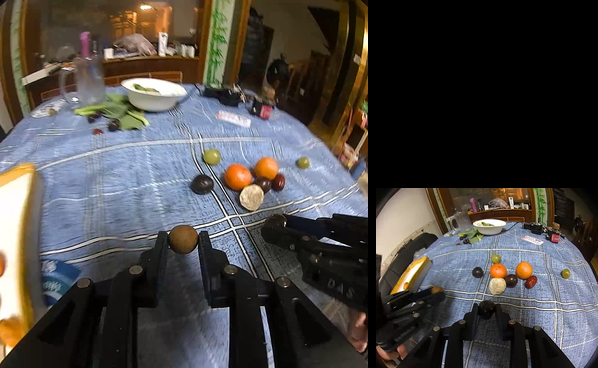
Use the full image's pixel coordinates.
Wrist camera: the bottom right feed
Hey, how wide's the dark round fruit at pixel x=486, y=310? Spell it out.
two centimetres
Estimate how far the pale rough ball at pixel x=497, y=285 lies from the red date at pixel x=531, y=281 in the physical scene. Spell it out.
six centimetres
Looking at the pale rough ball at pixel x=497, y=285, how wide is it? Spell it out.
three centimetres
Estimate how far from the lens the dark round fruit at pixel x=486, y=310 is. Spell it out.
eleven centimetres
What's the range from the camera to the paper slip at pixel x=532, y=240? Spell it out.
twenty-seven centimetres
